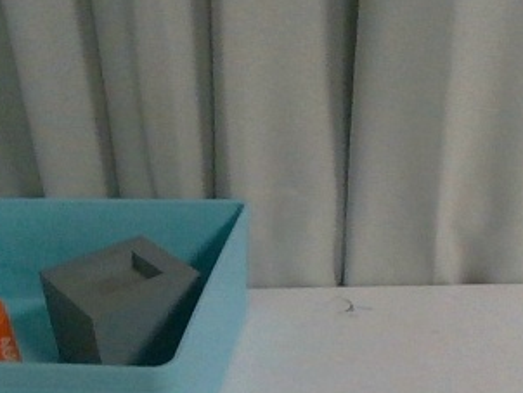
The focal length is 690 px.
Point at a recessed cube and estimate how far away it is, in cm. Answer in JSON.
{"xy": [120, 300], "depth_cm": 48.3}
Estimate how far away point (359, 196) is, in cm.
60.6
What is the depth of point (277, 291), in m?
0.657
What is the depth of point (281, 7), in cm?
51.9
